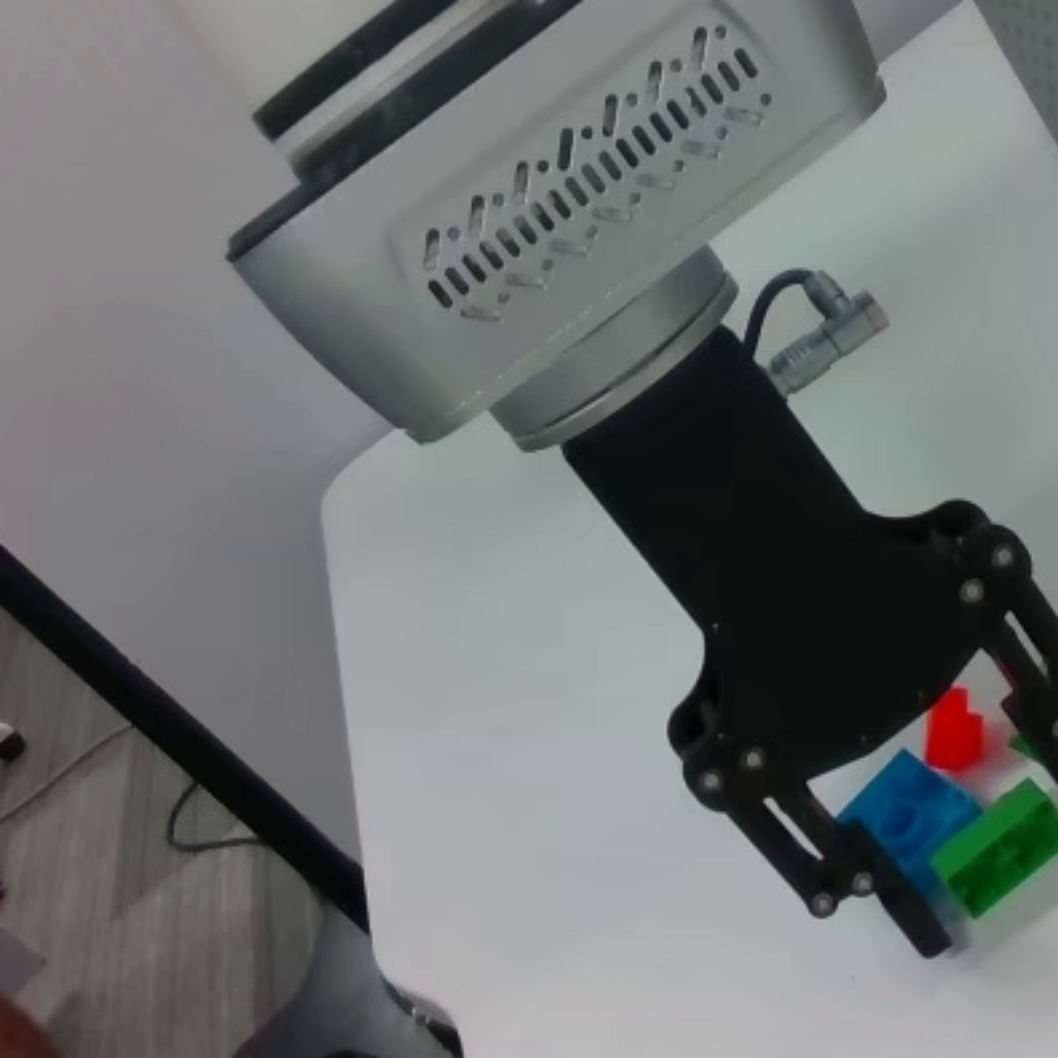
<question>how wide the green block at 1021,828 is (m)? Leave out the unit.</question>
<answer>0.017</answer>
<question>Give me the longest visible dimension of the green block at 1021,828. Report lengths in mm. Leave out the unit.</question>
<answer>32</answer>
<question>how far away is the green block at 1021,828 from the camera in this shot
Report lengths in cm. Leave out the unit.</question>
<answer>38.3</answer>
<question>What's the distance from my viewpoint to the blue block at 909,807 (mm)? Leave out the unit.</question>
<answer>407</answer>
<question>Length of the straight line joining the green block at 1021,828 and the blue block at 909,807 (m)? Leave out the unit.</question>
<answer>0.034</answer>
